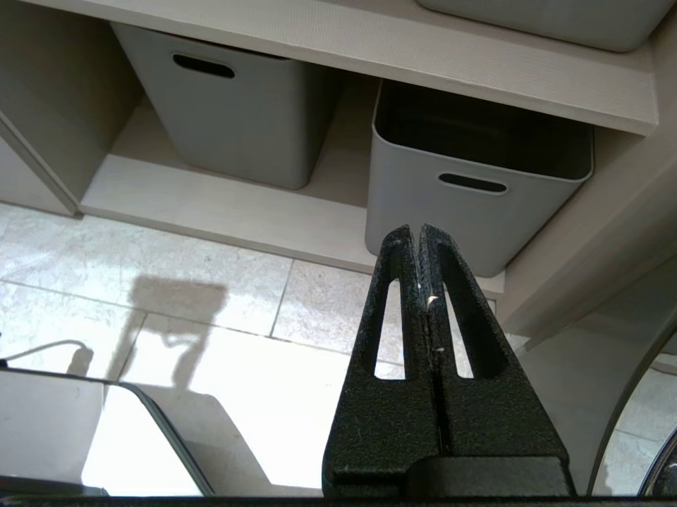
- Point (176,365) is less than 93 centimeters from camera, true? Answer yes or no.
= yes
